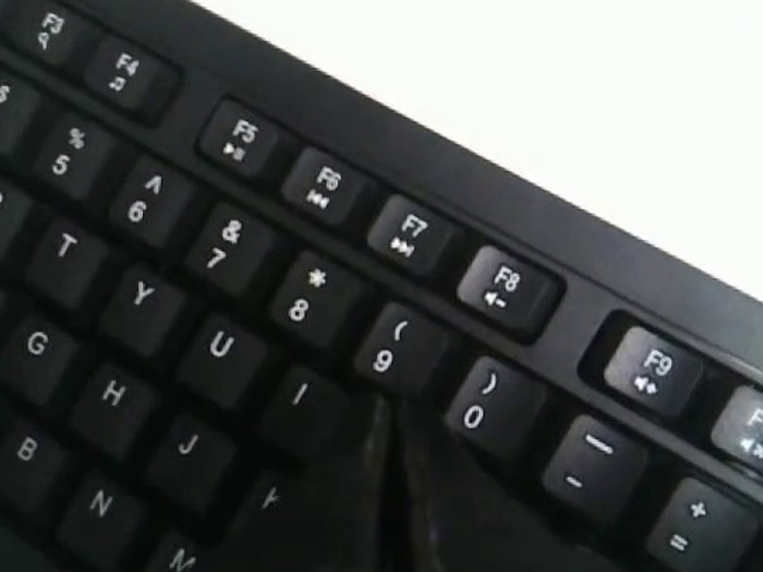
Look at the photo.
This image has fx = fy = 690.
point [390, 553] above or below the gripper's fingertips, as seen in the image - Below.
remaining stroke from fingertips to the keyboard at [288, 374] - 1.5 cm.
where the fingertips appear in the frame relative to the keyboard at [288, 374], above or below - Below.
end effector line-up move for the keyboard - Left by 1.9 cm, up by 1.3 cm.
